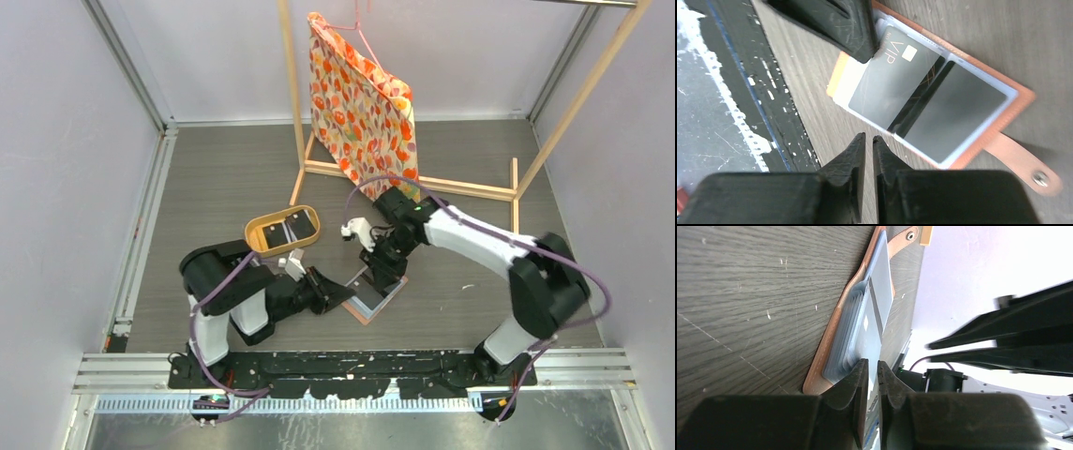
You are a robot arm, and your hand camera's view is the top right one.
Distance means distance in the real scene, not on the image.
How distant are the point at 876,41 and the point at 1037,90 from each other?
0.424ft

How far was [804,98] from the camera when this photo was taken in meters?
0.24

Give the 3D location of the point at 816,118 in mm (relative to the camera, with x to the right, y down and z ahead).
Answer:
(-70, 5, 248)

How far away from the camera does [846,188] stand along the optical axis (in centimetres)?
6.6

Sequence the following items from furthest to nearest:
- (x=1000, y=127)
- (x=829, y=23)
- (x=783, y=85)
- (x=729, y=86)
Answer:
(x=729, y=86) → (x=783, y=85) → (x=1000, y=127) → (x=829, y=23)

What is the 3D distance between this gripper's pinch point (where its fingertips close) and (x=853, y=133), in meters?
0.09

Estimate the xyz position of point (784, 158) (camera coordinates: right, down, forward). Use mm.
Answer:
(-131, 66, 299)

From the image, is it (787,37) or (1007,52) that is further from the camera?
(787,37)

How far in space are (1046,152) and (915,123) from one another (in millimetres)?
110

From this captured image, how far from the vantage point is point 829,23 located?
0.14 metres

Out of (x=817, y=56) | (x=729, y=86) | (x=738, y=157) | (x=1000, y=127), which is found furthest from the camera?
(x=738, y=157)

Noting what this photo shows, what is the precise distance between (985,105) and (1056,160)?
0.255ft

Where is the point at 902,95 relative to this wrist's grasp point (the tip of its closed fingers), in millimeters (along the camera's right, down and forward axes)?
(30, -34, 29)

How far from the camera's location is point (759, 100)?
0.894 feet

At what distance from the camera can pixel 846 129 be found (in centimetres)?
23.8

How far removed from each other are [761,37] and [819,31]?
0.13 meters

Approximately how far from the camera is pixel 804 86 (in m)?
0.24

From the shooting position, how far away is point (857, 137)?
13.5cm

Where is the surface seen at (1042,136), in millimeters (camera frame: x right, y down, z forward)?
(139, 18, 163)

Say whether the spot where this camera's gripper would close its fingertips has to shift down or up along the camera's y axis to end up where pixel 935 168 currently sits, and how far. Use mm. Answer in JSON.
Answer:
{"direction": "down", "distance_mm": 38}

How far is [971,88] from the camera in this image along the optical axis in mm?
160

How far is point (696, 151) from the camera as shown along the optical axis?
1.284 feet

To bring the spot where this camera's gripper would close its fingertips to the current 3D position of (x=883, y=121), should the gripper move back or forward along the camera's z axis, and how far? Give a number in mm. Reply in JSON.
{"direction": "forward", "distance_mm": 45}

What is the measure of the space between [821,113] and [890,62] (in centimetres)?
11.4

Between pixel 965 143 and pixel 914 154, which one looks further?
pixel 914 154

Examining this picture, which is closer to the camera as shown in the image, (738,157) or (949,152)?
(949,152)

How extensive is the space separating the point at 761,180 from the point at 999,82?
17.0 cm
